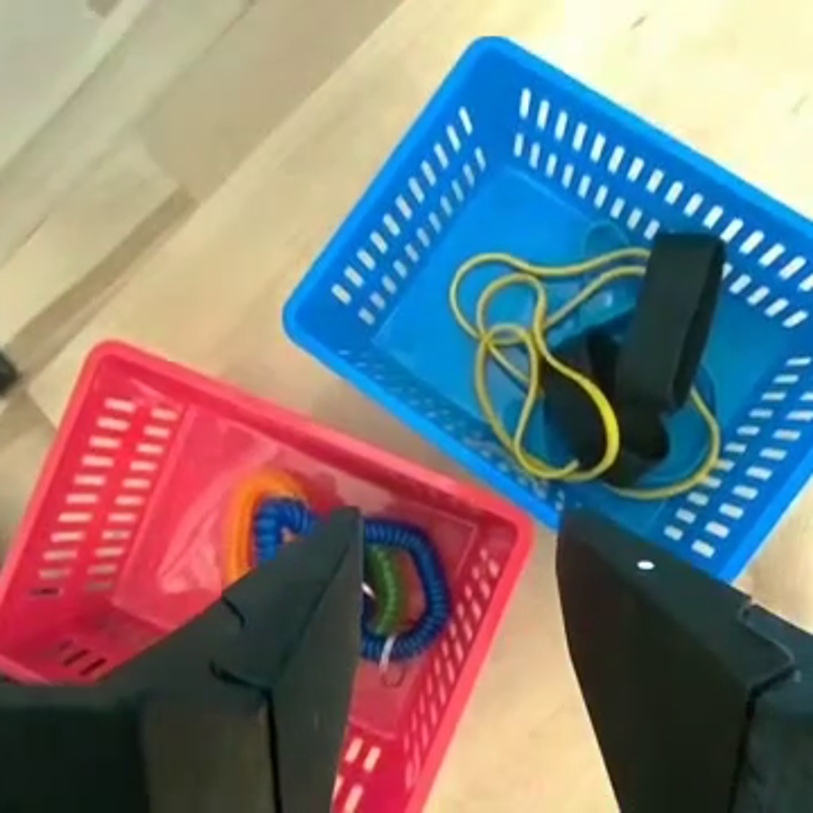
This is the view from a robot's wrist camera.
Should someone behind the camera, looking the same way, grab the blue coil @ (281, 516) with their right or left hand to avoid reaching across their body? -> Left
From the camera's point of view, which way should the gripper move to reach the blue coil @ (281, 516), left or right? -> Left
